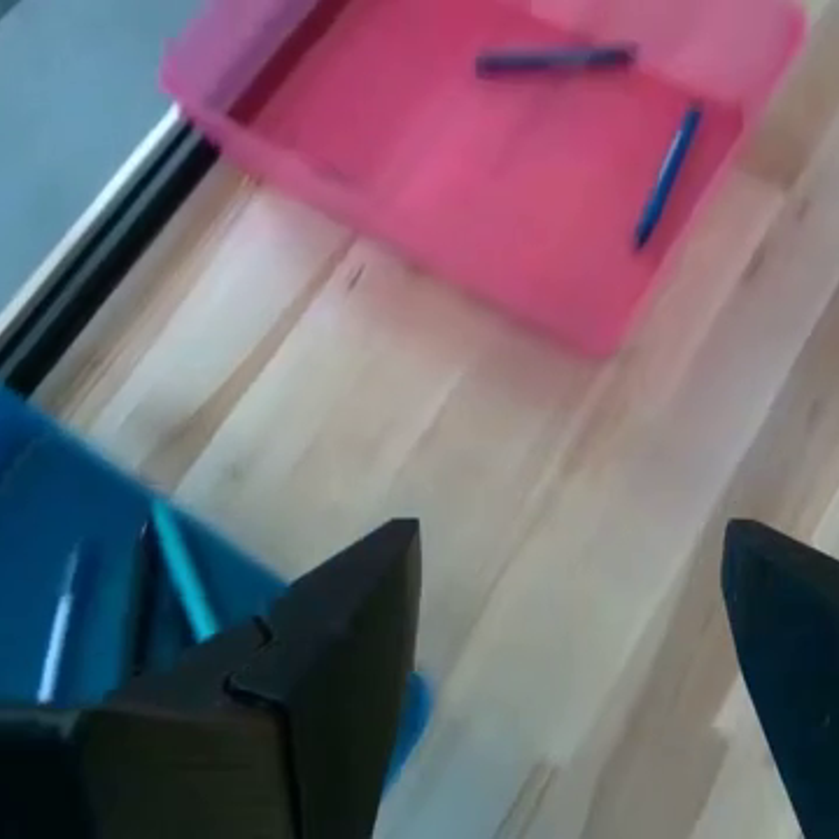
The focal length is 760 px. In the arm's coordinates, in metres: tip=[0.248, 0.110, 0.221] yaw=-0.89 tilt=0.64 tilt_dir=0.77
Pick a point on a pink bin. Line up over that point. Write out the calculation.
Pink bin: at (490, 171)
Going straight down, the gripper lands at: (577, 622)
Offset right in the image ≈ -0.042 m
Offset up in the image ≈ 0.235 m
Image right, in the arm's axes = (cos(yaw), sin(yaw)) = (cos(-0.89), sin(-0.89)) = (0.629, -0.777)
Image up, in the arm's axes = (-sin(yaw), cos(yaw)) = (0.777, 0.629)
Move = offset right * image right + offset up * image up = -0.042 * (0.629, -0.777) + 0.235 * (0.777, 0.629) = (0.156, 0.180) m
New position = tip + move = (0.248, 0.110) + (0.156, 0.180) = (0.404, 0.290) m
Length of the move = sqrt(0.156^2 + 0.180^2) = 0.238 m
Lined up already (within 0.02 m)? 0.238 >= 0.02, so no
